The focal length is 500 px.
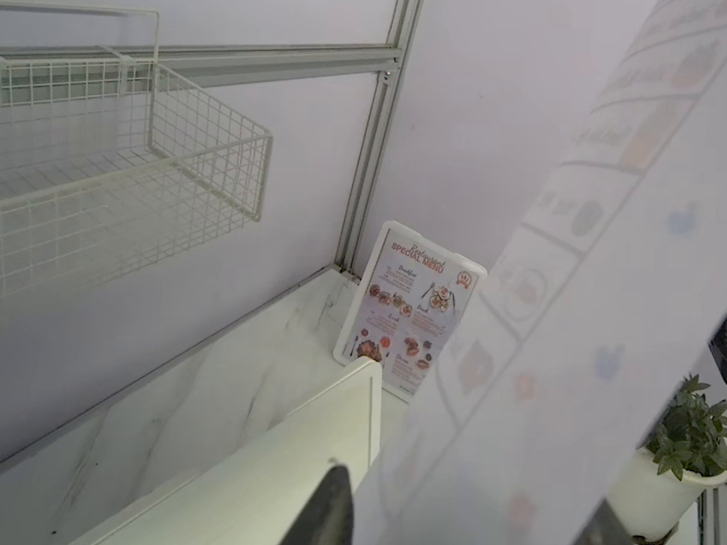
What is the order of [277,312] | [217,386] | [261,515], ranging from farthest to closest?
[277,312]
[217,386]
[261,515]

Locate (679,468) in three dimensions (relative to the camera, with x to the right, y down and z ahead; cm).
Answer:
(36.7, 21.4, 55.4)

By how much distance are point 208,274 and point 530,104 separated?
52.2 centimetres

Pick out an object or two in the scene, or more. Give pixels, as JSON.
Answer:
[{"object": "narrow wire rack", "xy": [13, 200]}, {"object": "sheet", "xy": [690, 155]}]

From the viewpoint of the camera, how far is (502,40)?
2.374ft

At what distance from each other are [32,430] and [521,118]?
0.711 metres

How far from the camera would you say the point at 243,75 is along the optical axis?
0.590 m

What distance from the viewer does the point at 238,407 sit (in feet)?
2.360

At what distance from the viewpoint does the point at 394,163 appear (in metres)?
0.917

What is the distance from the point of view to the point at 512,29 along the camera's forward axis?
708mm

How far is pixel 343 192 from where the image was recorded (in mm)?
935

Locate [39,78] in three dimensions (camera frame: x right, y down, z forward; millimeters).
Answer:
(-237, -140, 422)

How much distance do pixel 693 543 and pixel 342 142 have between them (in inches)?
30.32

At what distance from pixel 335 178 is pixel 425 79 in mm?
222

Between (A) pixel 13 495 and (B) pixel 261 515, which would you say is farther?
(A) pixel 13 495

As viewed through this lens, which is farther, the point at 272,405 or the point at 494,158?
the point at 494,158

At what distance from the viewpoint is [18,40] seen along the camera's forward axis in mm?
419

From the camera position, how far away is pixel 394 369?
2.546 feet
